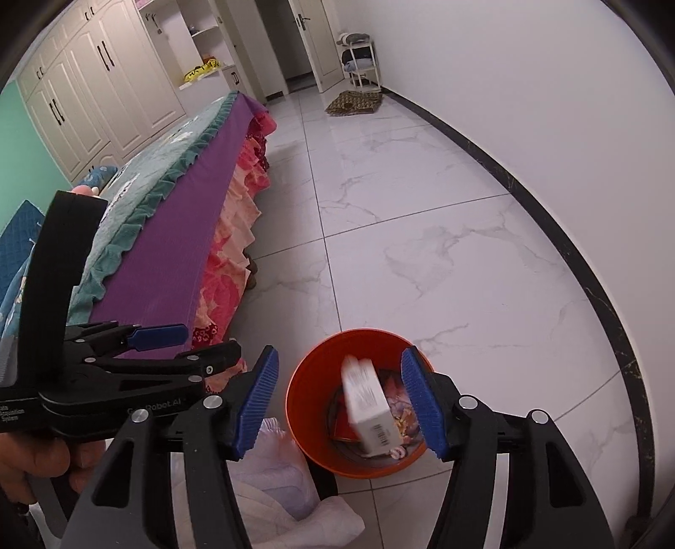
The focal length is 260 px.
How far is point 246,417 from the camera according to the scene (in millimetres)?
74

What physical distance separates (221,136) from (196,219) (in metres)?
0.387

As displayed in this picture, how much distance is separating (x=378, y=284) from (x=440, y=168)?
0.679m

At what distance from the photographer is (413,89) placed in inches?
51.49

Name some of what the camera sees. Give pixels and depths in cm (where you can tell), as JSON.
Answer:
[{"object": "white cardboard medicine box", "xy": [370, 415]}, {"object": "round orange plastic bin", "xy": [304, 405], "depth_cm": 40.2}, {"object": "doorway", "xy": [295, 38]}, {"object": "white marble-tiled floor", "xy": [443, 253], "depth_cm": 75.7}]

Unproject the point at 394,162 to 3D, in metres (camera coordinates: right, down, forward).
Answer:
(0.270, -0.580, 1.107)

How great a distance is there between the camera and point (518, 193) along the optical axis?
788 millimetres

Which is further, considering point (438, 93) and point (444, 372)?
point (438, 93)

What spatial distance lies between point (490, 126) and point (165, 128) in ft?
7.508

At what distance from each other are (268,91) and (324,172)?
8.951ft

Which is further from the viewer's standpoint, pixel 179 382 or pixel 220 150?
pixel 220 150

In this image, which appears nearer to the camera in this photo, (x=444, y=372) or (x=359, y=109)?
(x=444, y=372)

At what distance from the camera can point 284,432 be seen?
1.159 ft

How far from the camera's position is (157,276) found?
335mm

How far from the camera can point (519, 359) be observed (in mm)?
522

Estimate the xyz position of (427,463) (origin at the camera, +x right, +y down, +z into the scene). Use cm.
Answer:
(20.1, 38.9, 45.2)

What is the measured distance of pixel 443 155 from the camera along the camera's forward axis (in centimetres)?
107.6

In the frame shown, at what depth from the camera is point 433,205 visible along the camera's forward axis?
883mm
